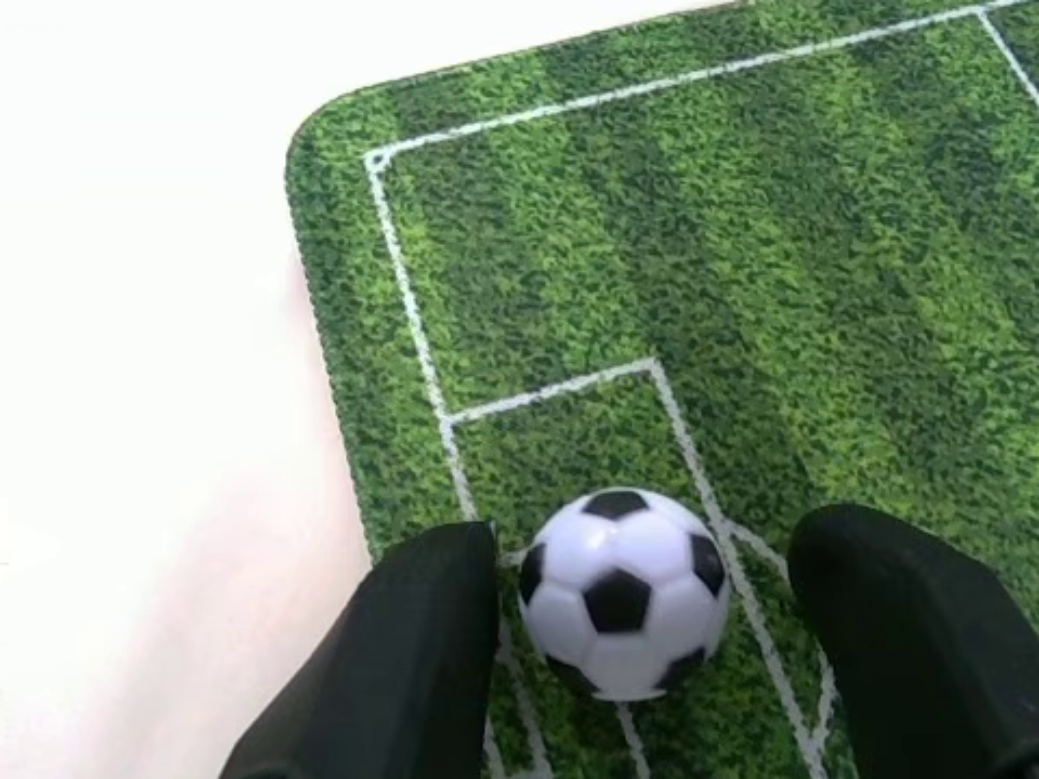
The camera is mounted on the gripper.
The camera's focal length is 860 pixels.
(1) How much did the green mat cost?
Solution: The photo can't show what the mat cost.
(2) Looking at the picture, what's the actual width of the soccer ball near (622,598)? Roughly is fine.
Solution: 2cm
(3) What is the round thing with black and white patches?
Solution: A miniature soccer ball
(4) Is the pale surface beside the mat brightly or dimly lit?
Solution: Very brightly lit
